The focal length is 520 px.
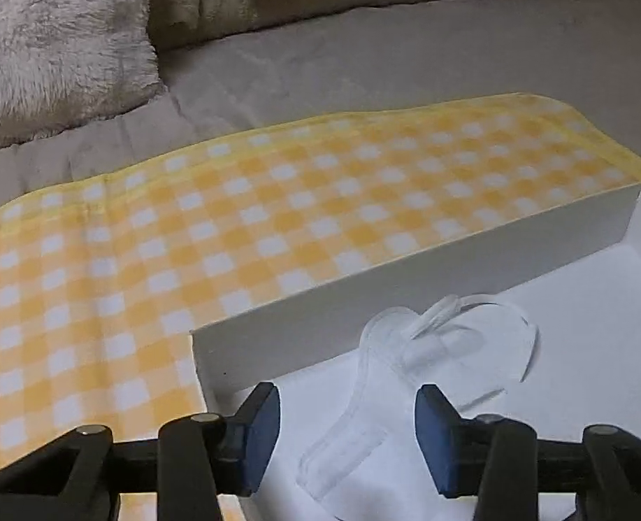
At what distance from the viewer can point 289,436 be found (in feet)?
0.783

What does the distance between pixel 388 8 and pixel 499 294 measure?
0.687 m

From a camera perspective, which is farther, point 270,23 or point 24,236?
point 270,23

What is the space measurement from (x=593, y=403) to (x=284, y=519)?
166mm

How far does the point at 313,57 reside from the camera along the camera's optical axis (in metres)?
0.647

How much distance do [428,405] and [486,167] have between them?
343 millimetres

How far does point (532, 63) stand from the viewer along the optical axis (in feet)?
2.038

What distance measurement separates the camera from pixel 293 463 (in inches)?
8.98

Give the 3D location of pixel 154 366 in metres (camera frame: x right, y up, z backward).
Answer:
(-0.094, -0.059, -0.281)

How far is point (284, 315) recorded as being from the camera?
0.249 metres

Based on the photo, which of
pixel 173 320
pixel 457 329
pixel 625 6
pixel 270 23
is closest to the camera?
pixel 457 329

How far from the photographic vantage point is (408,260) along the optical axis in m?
0.267

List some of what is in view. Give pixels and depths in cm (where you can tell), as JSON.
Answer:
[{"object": "yellow checked blanket", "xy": [140, 254], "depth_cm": 35.6}, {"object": "white face mask", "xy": [419, 380]}]

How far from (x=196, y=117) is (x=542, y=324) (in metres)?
0.393

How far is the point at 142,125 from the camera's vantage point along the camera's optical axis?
0.514 meters

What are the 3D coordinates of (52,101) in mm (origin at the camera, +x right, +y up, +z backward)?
(-296, 175, -502)

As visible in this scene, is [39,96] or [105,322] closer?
[105,322]

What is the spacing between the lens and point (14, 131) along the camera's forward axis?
51.1cm
